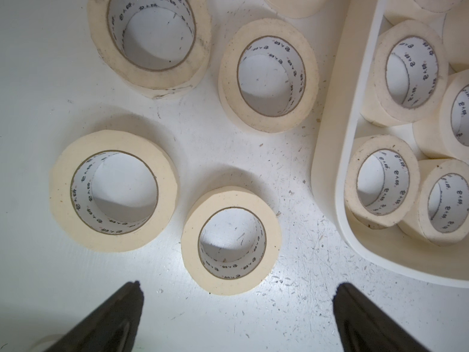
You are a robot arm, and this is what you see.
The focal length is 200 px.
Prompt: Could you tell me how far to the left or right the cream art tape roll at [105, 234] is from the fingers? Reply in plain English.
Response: Seen from the wrist camera, the cream art tape roll at [105, 234] is offset from the fingertips by 134 millimetres left.

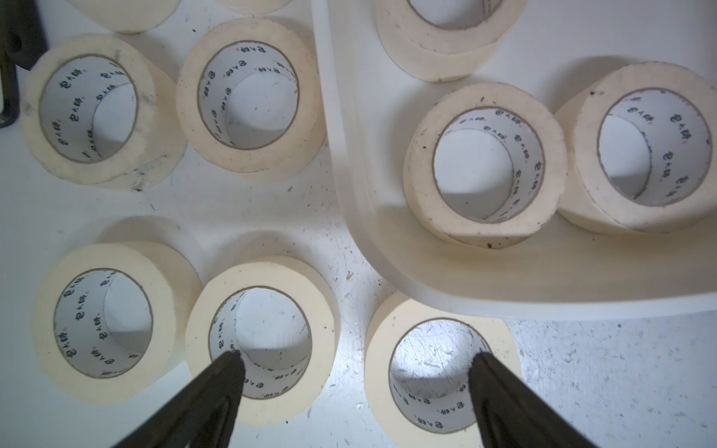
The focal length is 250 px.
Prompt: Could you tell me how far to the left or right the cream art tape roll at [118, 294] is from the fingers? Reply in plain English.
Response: Seen from the wrist camera, the cream art tape roll at [118, 294] is offset from the fingertips by 220 millimetres left.

